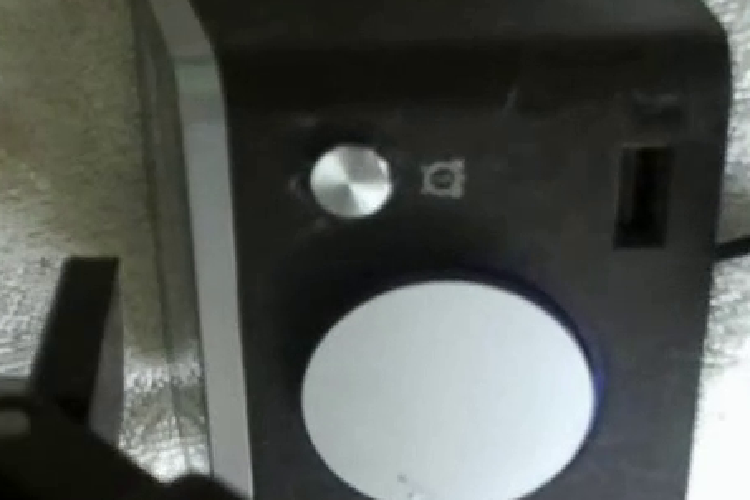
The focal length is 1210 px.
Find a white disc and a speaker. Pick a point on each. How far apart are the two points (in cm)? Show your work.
White disc: pixel (449, 403), depth ≈ 17.2 cm
Speaker: pixel (441, 105), depth ≈ 15.5 cm
Difference across the image ≈ 4.2 cm
Depth difference = 17.2 - 15.5 = 1.7 cm
Total distance = sqrt(difference across the image^2 + depth difference^2) = sqrt(4.2^2 + 1.7^2) = 4.5 cm
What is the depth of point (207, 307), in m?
0.171
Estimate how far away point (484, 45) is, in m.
0.157
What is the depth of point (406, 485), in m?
0.180
